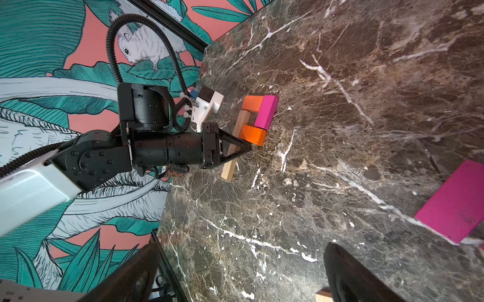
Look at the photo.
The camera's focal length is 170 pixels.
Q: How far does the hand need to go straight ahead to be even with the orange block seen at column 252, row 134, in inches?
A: 10.1 in.
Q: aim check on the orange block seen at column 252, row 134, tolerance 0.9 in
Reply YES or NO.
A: NO.
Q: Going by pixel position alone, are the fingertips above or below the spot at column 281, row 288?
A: Above.
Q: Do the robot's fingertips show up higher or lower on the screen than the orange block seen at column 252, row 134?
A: Lower.
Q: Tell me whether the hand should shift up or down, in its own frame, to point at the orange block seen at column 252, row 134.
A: Down.
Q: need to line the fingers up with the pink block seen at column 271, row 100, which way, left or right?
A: Right.
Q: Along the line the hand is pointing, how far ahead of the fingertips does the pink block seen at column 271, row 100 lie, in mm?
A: 268 mm.
